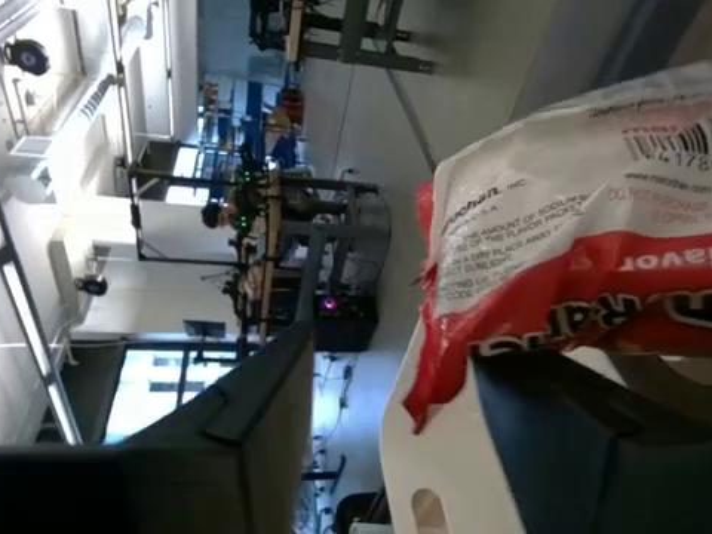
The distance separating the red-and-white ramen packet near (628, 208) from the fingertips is 5.3 cm.
